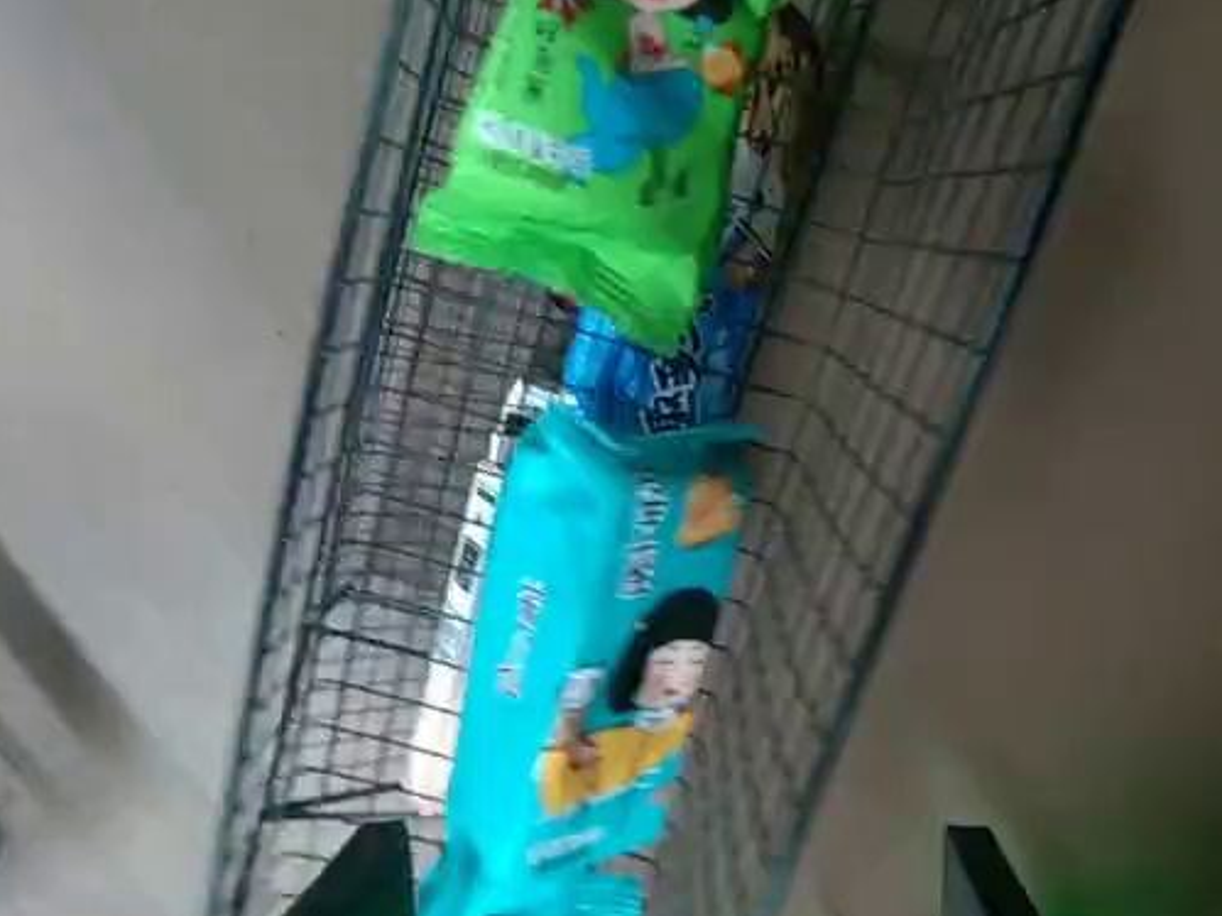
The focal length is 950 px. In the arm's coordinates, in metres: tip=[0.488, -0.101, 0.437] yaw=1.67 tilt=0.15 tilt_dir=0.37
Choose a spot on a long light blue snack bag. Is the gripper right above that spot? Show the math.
Long light blue snack bag: pixel (591, 696)
Going straight down, the gripper lands at: (687, 688)
Offset right in the picture ~ -0.019 m
Offset up in the picture ~ 0.010 m
Picture right, in the arm's axes = (cos(yaw), sin(yaw)) = (cos(1.67), sin(1.67)) = (-0.099, 0.995)
Picture up, in the arm's axes = (-sin(yaw), cos(yaw)) = (-0.995, -0.099)
Move = offset right * picture right + offset up * picture up = -0.019 * (-0.099, 0.995) + 0.010 * (-0.995, -0.099) = (-0.008, -0.020) m
Goal = tip + move = (0.488, -0.101) + (-0.008, -0.020) = (0.480, -0.121) m
Length of the move = sqrt((-0.008)**2 + (-0.020)**2) = 0.022 m
Lined up (within 0.02 m)? 0.022 >= 0.02, so no
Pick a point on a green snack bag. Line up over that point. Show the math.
Green snack bag: pixel (613, 108)
Going straight down, the gripper lands at: (687, 688)
Offset right in the picture ~ -0.010 m
Offset up in the picture ~ 0.118 m
Picture right, in the arm's axes = (cos(yaw), sin(yaw)) = (cos(1.67), sin(1.67)) = (-0.099, 0.995)
Picture up, in the arm's axes = (-sin(yaw), cos(yaw)) = (-0.995, -0.099)
Move = offset right * picture right + offset up * picture up = -0.010 * (-0.099, 0.995) + 0.118 * (-0.995, -0.099) = (-0.116, -0.022) m
Goal = tip + move = (0.488, -0.101) + (-0.116, -0.022) = (0.372, -0.123) m
Length of the move = sqrt((-0.116)**2 + (-0.022)**2) = 0.118 m
Lined up before moving (within 0.02 m)? 0.118 >= 0.02, so no
